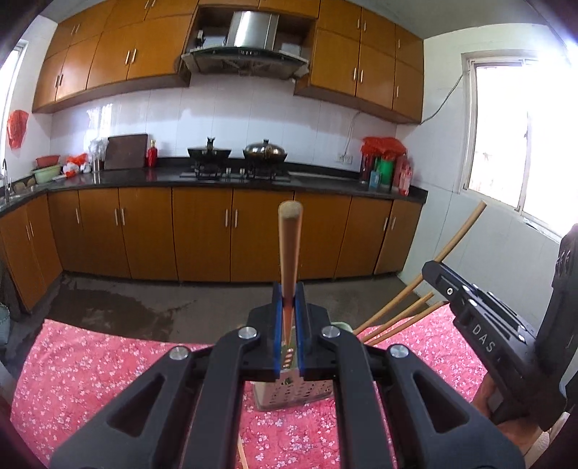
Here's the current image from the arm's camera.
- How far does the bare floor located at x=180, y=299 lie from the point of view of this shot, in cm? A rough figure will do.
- 135 cm.
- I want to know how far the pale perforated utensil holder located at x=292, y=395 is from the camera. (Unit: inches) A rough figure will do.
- The depth is 10 in.
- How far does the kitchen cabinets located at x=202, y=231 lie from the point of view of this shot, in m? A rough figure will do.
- Roughly 1.33 m.
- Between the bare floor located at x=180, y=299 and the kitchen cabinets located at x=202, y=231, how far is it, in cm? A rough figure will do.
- approx 51 cm
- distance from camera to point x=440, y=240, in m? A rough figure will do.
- That's 1.50 m.
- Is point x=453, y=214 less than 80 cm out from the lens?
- No.
